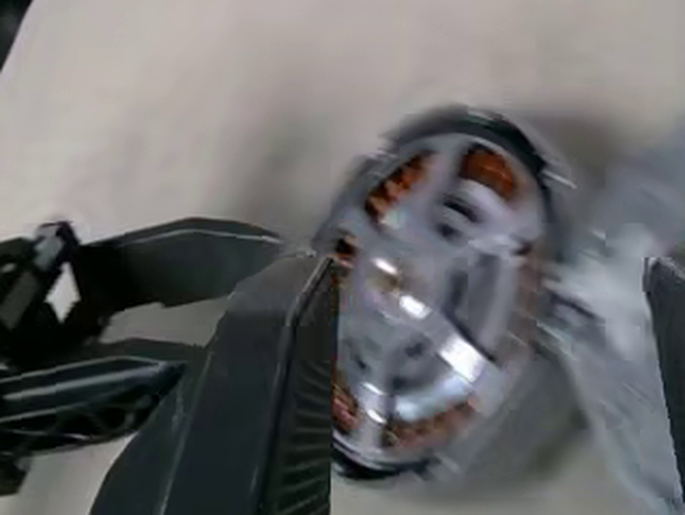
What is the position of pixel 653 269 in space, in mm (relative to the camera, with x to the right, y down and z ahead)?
(40, 2, 107)

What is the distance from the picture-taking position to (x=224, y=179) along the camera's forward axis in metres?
0.323

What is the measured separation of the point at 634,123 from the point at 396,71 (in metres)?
0.091

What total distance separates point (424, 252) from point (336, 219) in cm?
3.3

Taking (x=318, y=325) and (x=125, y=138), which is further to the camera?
(x=125, y=138)

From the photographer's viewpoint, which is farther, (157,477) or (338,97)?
(338,97)

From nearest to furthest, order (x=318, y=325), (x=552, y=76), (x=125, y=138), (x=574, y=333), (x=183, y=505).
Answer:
(x=183, y=505)
(x=318, y=325)
(x=574, y=333)
(x=552, y=76)
(x=125, y=138)

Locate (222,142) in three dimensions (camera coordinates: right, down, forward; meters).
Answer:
(-0.047, -0.045, 0.335)

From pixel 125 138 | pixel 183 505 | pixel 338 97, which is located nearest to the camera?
pixel 183 505

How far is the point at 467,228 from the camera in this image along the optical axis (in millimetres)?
186

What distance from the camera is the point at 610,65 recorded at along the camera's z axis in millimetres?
204

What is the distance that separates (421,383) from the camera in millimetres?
181

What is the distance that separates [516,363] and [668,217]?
43 mm

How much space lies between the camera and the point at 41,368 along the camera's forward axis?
0.231 metres

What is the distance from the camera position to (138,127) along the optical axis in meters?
0.394

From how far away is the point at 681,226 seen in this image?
139mm

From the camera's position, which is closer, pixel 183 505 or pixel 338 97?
pixel 183 505

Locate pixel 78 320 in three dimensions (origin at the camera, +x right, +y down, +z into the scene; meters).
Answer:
(-0.081, 0.019, 0.269)

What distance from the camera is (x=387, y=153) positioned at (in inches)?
8.31

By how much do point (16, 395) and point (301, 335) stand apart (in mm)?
167

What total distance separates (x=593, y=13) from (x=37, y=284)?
17.5 centimetres

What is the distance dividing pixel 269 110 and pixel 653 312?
229 millimetres

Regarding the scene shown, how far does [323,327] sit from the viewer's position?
3.65 inches
